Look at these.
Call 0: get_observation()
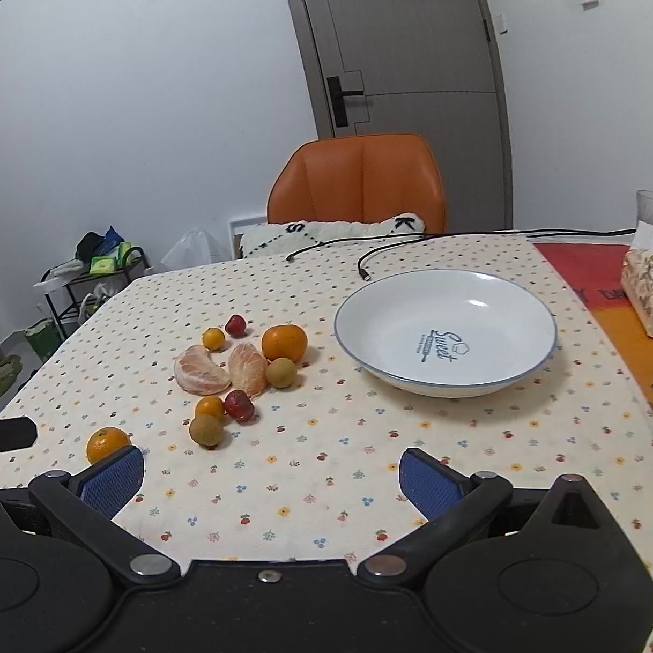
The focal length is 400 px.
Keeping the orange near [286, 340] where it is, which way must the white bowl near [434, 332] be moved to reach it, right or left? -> left
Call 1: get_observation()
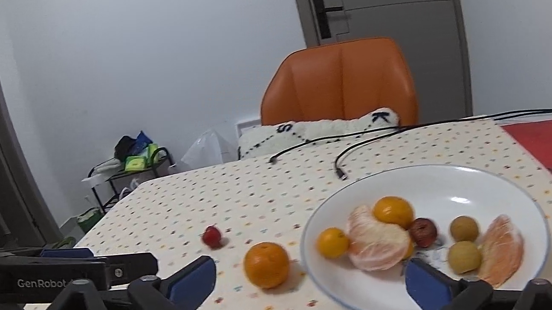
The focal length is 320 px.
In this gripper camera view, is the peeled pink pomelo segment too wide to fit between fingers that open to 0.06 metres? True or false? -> False.
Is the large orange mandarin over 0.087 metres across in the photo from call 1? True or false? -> False.
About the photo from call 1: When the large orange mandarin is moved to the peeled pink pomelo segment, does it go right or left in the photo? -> right
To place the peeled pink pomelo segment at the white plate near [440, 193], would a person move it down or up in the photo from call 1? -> up
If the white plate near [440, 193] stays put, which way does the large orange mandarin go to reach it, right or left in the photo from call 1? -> right
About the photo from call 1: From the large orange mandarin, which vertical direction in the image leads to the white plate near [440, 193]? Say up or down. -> up
